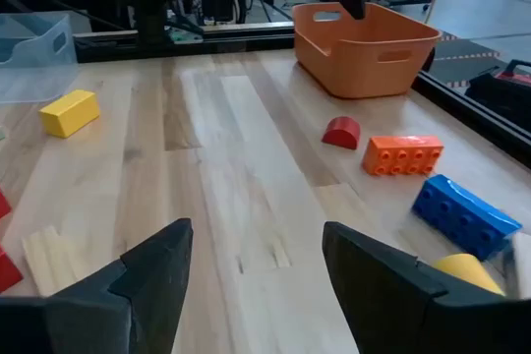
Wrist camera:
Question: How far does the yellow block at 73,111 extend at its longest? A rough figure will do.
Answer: 6 centimetres

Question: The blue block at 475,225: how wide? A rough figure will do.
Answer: 4 centimetres

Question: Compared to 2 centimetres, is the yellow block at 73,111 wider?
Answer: Yes

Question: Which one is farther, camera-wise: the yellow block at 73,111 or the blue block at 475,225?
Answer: The yellow block

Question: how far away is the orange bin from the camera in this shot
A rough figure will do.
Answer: 38 centimetres

